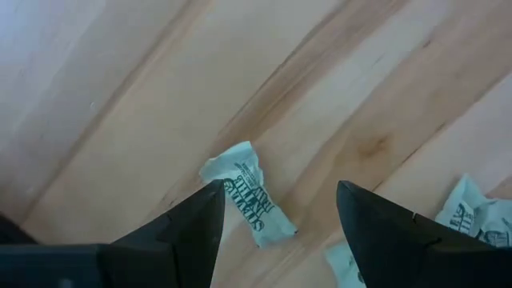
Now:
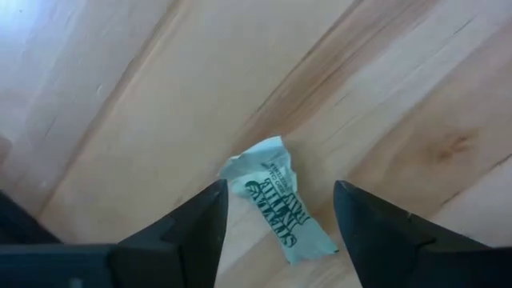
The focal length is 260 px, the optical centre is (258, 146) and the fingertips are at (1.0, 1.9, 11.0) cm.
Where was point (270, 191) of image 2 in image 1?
[242, 185]
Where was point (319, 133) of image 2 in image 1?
[279, 138]
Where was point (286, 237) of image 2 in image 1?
[256, 222]
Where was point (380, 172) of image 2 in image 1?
[327, 168]
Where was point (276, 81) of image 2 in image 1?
[246, 97]
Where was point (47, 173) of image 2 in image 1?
[35, 179]
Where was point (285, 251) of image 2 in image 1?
[254, 234]
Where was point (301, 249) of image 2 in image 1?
[267, 232]
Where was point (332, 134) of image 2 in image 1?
[289, 139]
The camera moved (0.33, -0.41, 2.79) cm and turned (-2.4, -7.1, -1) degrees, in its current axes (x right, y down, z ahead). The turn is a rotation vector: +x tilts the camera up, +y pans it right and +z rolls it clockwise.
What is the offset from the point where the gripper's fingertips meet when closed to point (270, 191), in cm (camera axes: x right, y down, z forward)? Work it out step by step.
Match in image 1: (242, 185)
Lens distortion: small
Without the rotation = (242, 185) rotated by (2.4, 7.1, 1) degrees = (274, 174)
Parallax in y = 174 - 191 = -17 px
Pixels from centre = 174 - 146 = 28 px
Depth = (focal length · move down - pixels from centre · move ahead) / parallax = (260 · (-0.41) - 28 · 2.79) / (-17) = (-106.6 - 78.12) / (-17) = -184.72 / (-17) = 10.9 cm
Right of the camera = (x - centre x) · depth / focal length = (270 - 258) · 10.9 / 260 = 0.5 cm
Down from the camera = (y - centre y) · depth / focal length = (191 - 146) · 10.9 / 260 = 1.9 cm
Offset = (right, down, depth) - fingertips = (0.5, 1.9, 10.9) - (1.0, 1.9, 11.0) = (-0.5, 0.0, -0.1) cm
Between the fingers? yes
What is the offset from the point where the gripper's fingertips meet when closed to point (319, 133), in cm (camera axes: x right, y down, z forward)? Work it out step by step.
Match in image 1: (279, 138)
Lens distortion: small
Without the rotation = (279, 138) rotated by (2.4, 7.1, 1) degrees = (312, 127)
Parallax in x = 312 - 319 = -7 px, too small to triangulate
Depth by eye ≈ 10.8 cm
Right of the camera = (x - centre x) · depth / focal length = (319 - 258) · 10.8 / 260 = 2.5 cm
Down from the camera = (y - centre y) · depth / focal length = (133 - 146) · 10.8 / 260 = -0.5 cm
Offset = (right, down, depth) - fingertips = (2.5, -0.5, 10.8) - (1.0, 1.9, 11.0) = (1.5, -2.4, -0.2) cm
Between the fingers? no
